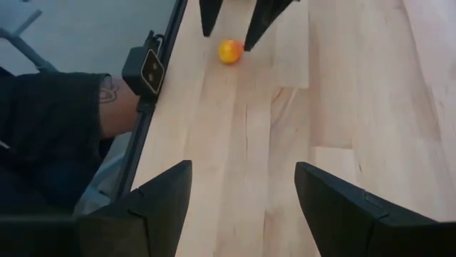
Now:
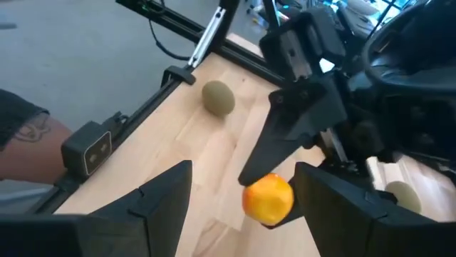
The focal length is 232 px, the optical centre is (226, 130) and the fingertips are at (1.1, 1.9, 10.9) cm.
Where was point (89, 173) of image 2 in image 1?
[156, 91]
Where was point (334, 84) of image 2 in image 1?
out of view
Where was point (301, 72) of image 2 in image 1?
out of view
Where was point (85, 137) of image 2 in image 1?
[134, 62]
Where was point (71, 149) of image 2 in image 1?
[130, 76]
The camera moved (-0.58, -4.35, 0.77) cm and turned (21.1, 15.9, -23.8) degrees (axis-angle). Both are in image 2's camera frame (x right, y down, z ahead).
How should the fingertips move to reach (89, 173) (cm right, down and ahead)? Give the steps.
Same point in image 1: (156, 91)
Lens distortion: small
With the camera's turn undone = (156, 91) rotated by (-21.1, -15.9, 23.8) degrees = (88, 134)
Parallax in y = 134 - 173 = -39 px
Pixels from centre = 134 - 130 = 4 px
Depth = (focal length × move down - pixels from centre × move ahead) / parallax = (232 × (-4.35) - 4 × 0.77) / (-39) = (-1009.2 - 3.08) / (-39) = -1012.28 / (-39) = 26.0 cm
Right of the camera = (x - centre x) × depth / focal length = (89 - 226) × 26.0 / 232 = -15.4 cm
Down from the camera = (y - centre y) × depth / focal length = (173 - 130) × 26.0 / 232 = 4.8 cm
From the fingertips = (right, down, depth) - fingertips = (-15.4, 4.8, 26.0) - (1.1, 1.9, 10.9) = (-16.5, 2.9, 15.1) cm
Between the fingers? no
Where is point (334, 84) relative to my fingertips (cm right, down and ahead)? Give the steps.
Same point in image 1: out of view, so can't triangulate
Depth by eye ≈ 14.3 cm
Right of the camera = (x - centre x) × depth / focal length = (334 - 226) × 14.3 / 232 = 6.7 cm
Down from the camera = (y - centre y) × depth / focal length = (84 - 130) × 14.3 / 232 = -2.8 cm
From the fingertips = (right, down, depth) - fingertips = (6.7, -2.8, 14.3) - (1.1, 1.9, 10.9) = (5.6, -4.7, 3.4) cm
Between the fingers? no
